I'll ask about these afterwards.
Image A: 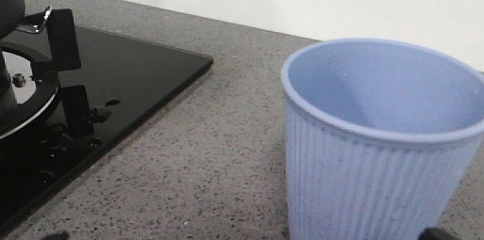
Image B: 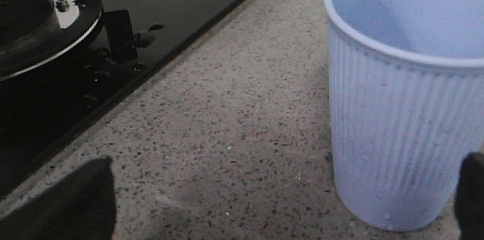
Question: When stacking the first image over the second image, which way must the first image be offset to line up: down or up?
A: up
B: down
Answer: A

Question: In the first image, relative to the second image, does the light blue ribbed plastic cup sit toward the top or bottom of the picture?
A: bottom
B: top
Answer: A

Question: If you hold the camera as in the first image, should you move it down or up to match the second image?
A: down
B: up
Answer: A

